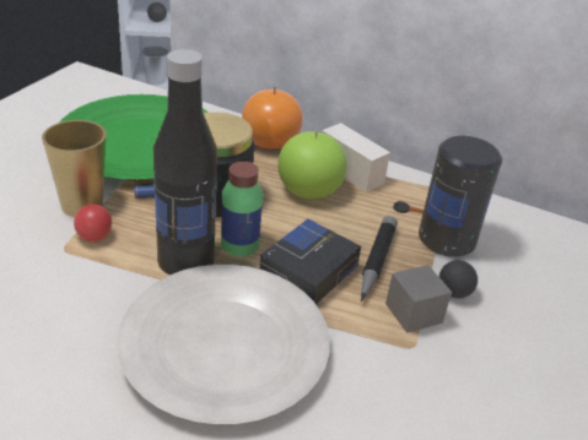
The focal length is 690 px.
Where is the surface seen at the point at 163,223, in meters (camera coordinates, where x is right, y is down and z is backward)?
(-0.127, 0.003, -0.668)

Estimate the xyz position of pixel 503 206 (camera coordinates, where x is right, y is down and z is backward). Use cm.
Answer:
(26.0, -1.7, -85.7)

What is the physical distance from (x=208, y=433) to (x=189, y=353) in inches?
3.22

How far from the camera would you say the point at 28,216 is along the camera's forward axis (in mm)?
762

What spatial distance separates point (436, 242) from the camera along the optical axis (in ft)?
2.489

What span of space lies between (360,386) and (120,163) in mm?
423

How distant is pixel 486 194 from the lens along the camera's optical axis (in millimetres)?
719

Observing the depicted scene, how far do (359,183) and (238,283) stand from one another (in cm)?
24.4

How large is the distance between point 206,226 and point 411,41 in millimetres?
594

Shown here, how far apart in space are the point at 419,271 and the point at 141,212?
12.60 inches

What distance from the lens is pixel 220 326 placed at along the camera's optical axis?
650 mm

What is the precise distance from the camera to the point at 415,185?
2.875 feet

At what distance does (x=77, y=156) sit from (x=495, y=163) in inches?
16.91

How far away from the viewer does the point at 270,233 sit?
774mm

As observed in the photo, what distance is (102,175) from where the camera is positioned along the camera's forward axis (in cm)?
75.4

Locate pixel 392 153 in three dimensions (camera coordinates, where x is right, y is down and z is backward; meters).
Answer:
(0.177, -0.120, -1.238)

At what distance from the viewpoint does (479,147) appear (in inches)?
28.44

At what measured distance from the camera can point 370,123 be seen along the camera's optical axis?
1225mm
